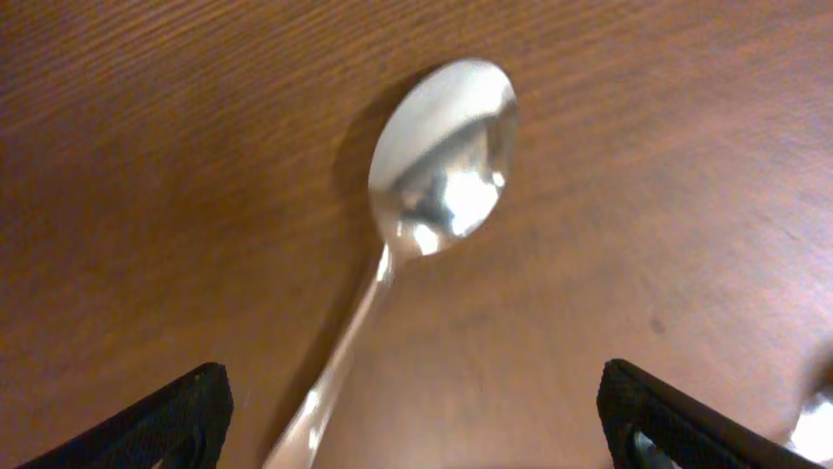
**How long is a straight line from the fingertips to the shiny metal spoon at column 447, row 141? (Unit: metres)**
roughly 0.078 m

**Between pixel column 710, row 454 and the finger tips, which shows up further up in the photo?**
the finger tips

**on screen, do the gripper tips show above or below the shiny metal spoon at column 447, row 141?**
below

